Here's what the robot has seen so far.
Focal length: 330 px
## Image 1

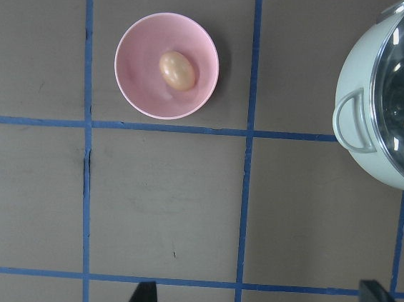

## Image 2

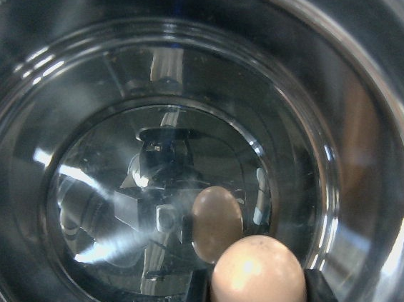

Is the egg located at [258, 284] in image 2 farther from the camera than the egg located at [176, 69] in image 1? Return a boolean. False
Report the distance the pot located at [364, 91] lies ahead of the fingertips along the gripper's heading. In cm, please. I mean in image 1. 21.0 centimeters.
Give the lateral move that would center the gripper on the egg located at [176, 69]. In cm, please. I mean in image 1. Left: 8.7 centimeters.
